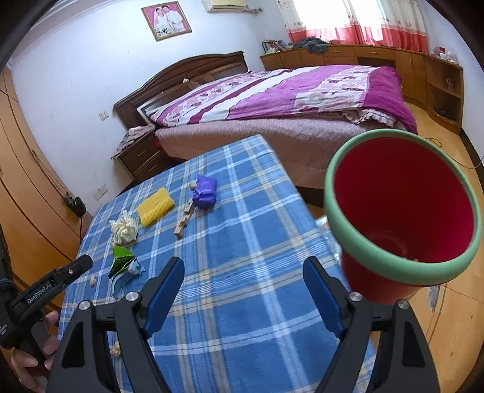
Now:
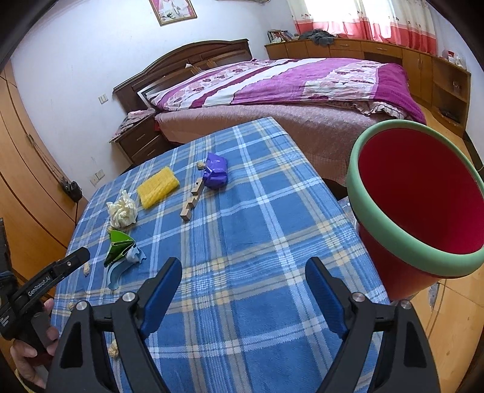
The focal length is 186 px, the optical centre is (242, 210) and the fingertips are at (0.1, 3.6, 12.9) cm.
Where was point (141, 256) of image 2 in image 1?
[141, 269]
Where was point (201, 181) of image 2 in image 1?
[192, 202]
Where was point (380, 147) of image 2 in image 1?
[362, 158]
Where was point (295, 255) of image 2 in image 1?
[269, 267]
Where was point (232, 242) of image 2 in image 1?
[217, 256]
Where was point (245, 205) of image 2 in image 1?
[229, 222]
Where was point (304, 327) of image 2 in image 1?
[274, 330]
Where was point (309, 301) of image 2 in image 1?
[279, 308]
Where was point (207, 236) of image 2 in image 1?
[196, 251]
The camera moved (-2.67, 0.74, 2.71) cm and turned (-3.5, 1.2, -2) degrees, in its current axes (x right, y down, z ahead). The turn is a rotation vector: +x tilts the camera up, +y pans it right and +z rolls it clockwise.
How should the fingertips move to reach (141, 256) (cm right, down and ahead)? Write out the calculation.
Match in image 1: (141, 269)
Lens distortion: too large to triangulate
Depth: about 21.6 cm
Right of the camera: about -13.5 cm
Down from the camera: about 6.2 cm
Offset = (right, down, depth) - fingertips = (-13.5, 6.2, 21.6) - (0.1, 3.6, 12.9) = (-13.6, 2.6, 8.7) cm
Between the fingers? no
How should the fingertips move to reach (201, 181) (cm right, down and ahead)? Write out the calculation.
Match in image 1: (192, 202)
Lens distortion: small
With the camera's turn undone = (192, 202) rotated by (3.5, -1.2, 2) degrees = (188, 189)
Disparity in x = 188 - 201 = -13 px
Pixels from centre = 188 - 242 = -54 px
Depth = (focal length * move right - pixels from centre * move ahead) / disparity = (186 * (-2.67) - (-54) * 2.71) / (-13) = (-496.62 - (-146.34)) / (-13) = -350.28 / (-13) = 26.9 cm
Right of the camera: about -6.1 cm
Down from the camera: about -4.3 cm
Offset = (right, down, depth) - fingertips = (-6.1, -4.3, 26.9) - (0.1, 3.6, 12.9) = (-6.2, -7.9, 14.0) cm
Between the fingers? no
